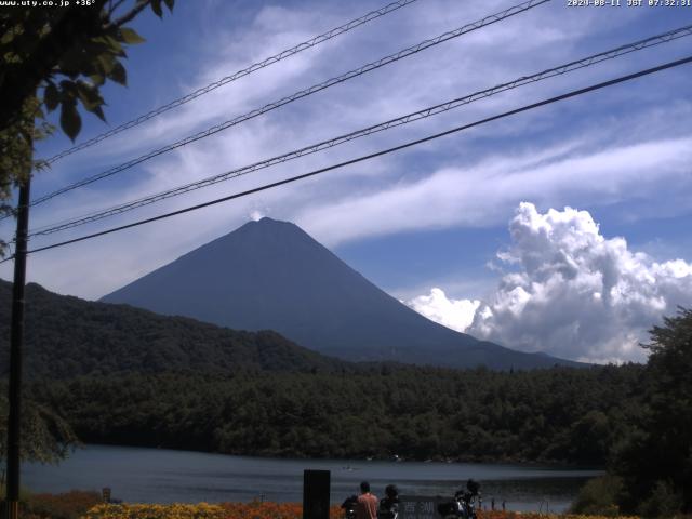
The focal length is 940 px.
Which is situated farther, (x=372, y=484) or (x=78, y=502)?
(x=372, y=484)

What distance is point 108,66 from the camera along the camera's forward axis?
13.3 feet

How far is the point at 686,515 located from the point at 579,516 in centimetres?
292

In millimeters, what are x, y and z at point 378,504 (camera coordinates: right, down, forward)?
(493, 3660, 14047)

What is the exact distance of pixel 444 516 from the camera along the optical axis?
12891mm

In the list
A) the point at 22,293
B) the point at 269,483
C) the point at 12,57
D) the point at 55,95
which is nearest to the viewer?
the point at 55,95

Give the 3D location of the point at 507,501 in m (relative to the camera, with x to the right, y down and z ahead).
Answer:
(7.54, 11.28, 43.88)

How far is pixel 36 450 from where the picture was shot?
19.7 metres

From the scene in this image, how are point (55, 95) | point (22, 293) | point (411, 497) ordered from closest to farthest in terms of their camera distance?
point (55, 95)
point (411, 497)
point (22, 293)

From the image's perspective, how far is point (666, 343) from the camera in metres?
29.3

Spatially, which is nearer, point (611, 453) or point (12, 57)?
point (12, 57)

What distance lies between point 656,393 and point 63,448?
18183 millimetres

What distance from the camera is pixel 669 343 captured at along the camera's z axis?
29.2 metres

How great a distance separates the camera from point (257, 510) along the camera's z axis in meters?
19.0

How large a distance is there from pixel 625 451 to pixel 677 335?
459 centimetres

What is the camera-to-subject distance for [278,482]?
56.6 meters

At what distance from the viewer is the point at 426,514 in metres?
13.6

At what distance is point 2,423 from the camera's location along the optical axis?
1988cm

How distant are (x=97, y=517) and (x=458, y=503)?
880 centimetres

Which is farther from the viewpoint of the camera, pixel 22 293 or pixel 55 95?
pixel 22 293

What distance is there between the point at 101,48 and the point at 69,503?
65.6 ft

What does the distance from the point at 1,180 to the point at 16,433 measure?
876cm

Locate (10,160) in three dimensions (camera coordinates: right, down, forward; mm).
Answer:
(-2661, -784, 7449)
